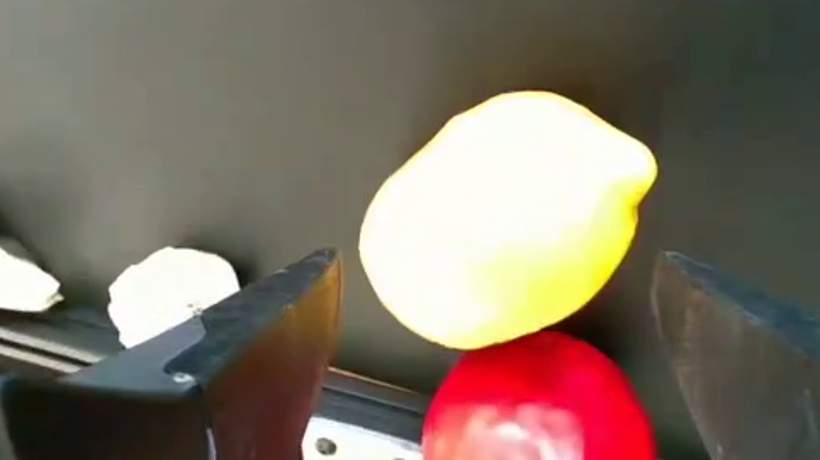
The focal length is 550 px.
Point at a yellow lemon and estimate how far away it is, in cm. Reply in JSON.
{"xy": [499, 224], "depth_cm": 10.8}
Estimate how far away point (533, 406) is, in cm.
14.4
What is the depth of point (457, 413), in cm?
15.3
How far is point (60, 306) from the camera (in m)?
0.237
